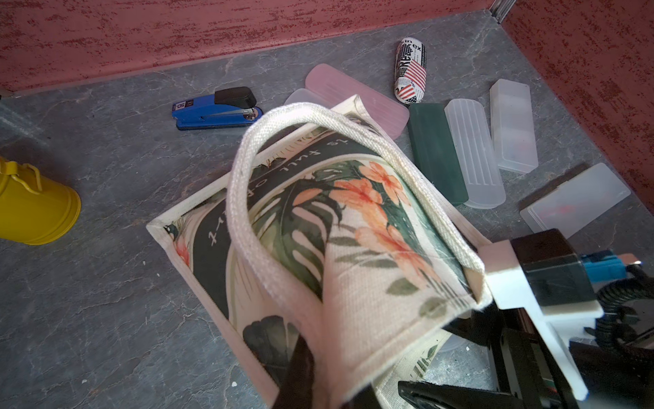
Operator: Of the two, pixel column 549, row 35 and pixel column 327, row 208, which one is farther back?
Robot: Pixel column 549, row 35 is further away.
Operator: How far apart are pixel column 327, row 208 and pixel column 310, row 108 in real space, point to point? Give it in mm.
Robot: The distance is about 85mm.
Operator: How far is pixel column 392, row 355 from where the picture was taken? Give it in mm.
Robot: It's about 66mm away.
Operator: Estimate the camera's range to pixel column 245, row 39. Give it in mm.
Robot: Depth: 506mm.
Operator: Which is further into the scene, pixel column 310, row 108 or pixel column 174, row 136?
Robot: The farther one is pixel column 174, row 136.
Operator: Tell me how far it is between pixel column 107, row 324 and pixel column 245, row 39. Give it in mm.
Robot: Just about 546mm.
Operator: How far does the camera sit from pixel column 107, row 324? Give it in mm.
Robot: Maybe 316mm.
